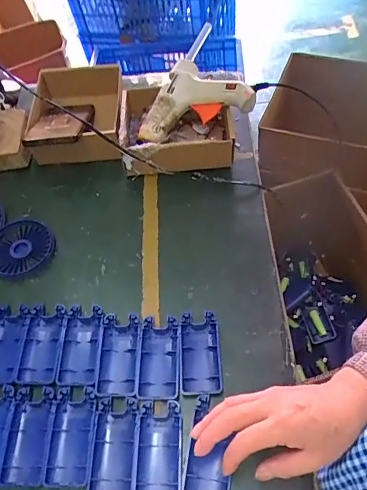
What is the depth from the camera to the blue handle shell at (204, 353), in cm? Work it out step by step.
Edges: (206, 311), (207, 394)
Real span across the line of sight ≈ 9.4 cm
Span in the image = √((207 - 206)² + (394 - 311)²) = 83 px
Focal length ≈ 420 px
Depth = focal length × real span / span in the image = 420 × 9.4 / 83 = 47.6 cm
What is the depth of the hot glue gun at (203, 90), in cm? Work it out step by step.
Edges: (211, 30), (140, 127)
Real span across the line of sight ≈ 18.1 cm
Span in the image = √((211 - 140)² + (127 - 30)²) = 120 px
Depth = focal length × real span / span in the image = 420 × 18.1 / 120 = 63.4 cm
